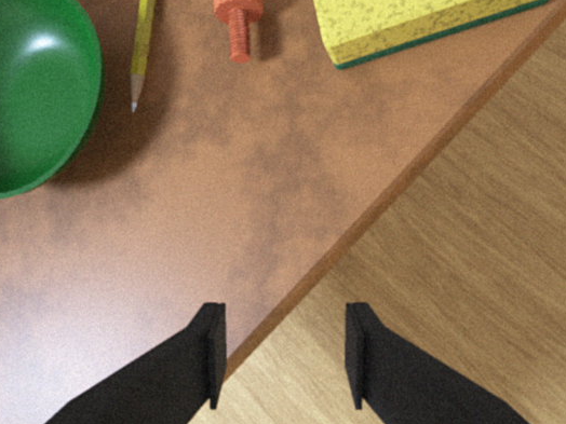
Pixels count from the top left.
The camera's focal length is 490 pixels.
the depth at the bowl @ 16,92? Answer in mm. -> 291 millimeters.
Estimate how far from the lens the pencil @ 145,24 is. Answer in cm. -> 26.5 centimeters.
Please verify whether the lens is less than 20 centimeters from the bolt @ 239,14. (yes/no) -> No.
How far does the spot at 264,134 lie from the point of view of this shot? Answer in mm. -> 242 millimeters.
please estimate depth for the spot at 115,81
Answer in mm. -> 275 millimeters.
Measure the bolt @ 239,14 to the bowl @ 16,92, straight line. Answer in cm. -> 14.9 centimeters.
